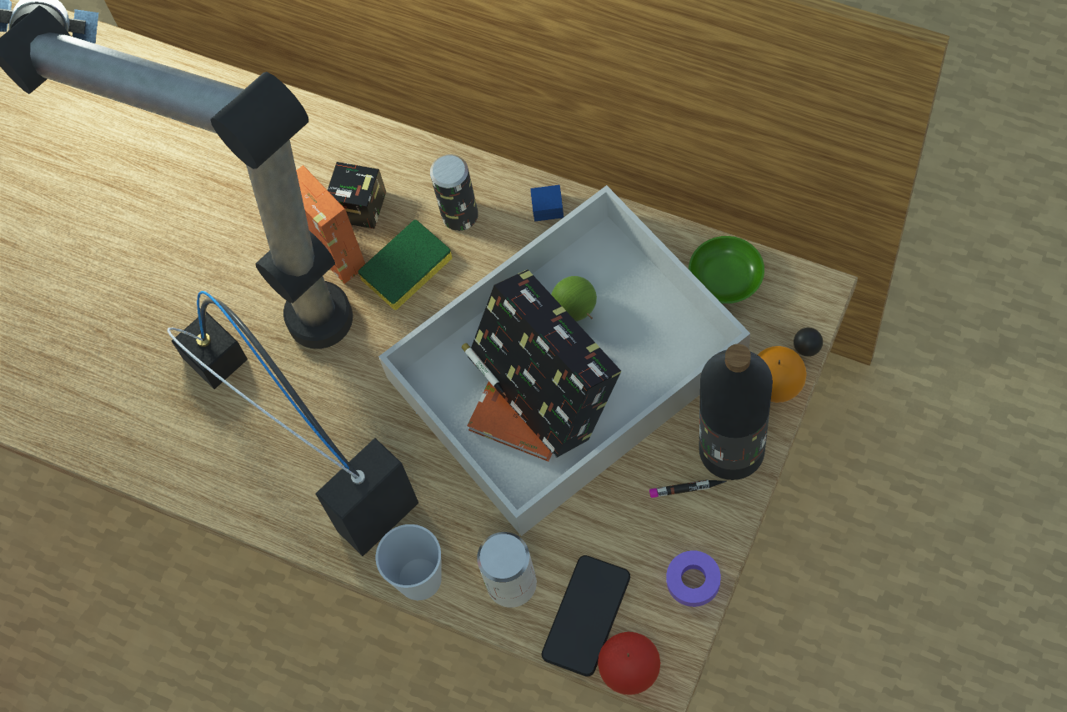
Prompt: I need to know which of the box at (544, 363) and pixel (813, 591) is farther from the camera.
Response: Pixel (813, 591).

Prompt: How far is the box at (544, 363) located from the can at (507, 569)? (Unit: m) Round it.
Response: ~0.3 meters.

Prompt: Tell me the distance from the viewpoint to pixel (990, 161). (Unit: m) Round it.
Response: ~3.5 meters.

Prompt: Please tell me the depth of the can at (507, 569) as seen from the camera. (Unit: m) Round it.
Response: ~2.2 meters.

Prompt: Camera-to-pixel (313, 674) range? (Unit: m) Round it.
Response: ~3.2 meters.

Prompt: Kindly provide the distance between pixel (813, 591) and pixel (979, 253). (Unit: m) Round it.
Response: ~0.8 meters.

